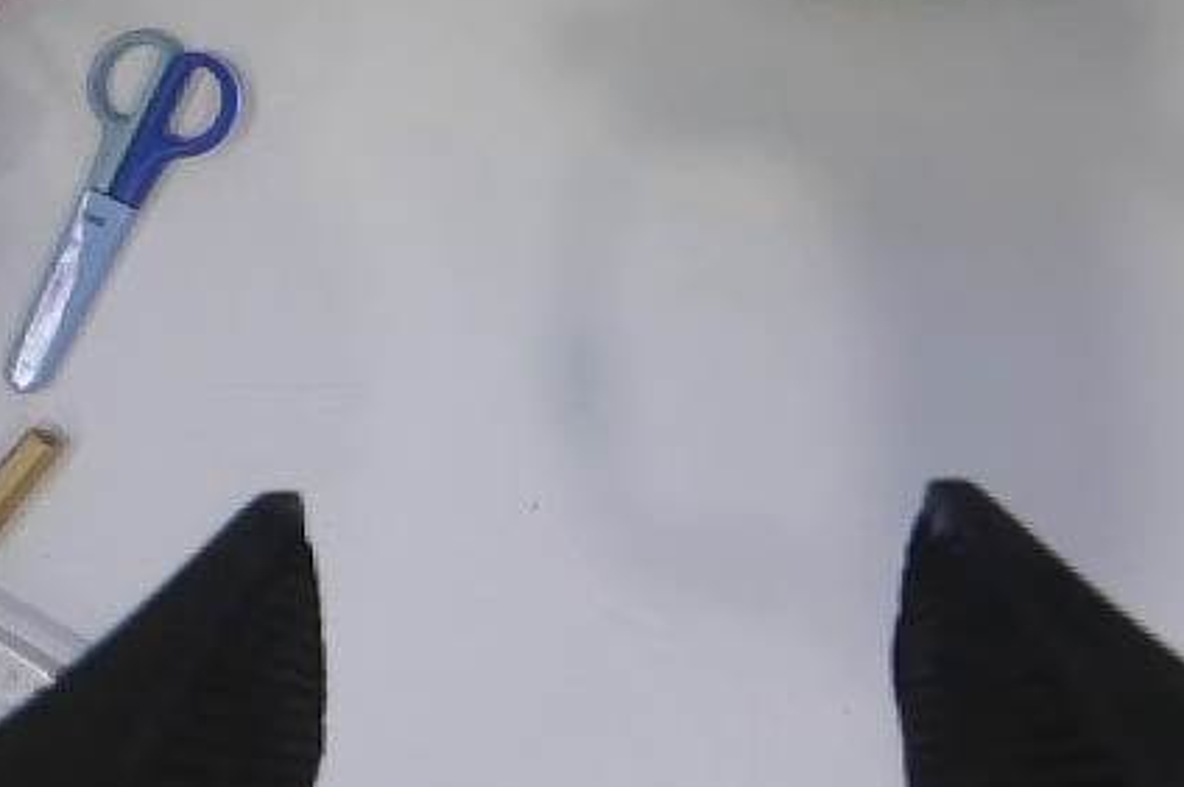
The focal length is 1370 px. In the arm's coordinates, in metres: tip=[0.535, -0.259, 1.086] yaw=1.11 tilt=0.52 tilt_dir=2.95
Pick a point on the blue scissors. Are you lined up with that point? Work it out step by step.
Blue scissors: pixel (141, 149)
Going straight down, the gripper lands at: (728, 386)
Error right in the picture ≈ -0.188 m
Error up in the picture ≈ 0.077 m
Picture right, in the arm's axes = (cos(yaw), sin(yaw)) = (cos(1.11), sin(1.11)) = (0.445, 0.896)
Picture up, in the arm's axes = (-sin(yaw), cos(yaw)) = (-0.896, 0.445)
Move = error right * picture right + error up * picture up = -0.188 * (0.445, 0.896) + 0.077 * (-0.896, 0.445) = (-0.153, -0.134) m
New position = tip + move = (0.535, -0.259) + (-0.153, -0.134) = (0.382, -0.393) m
Length of the move = sqrt((-0.153)^2 + (-0.134)^2) = 0.203 m
Lined up (within 0.02 m)? 0.203 >= 0.02, so no
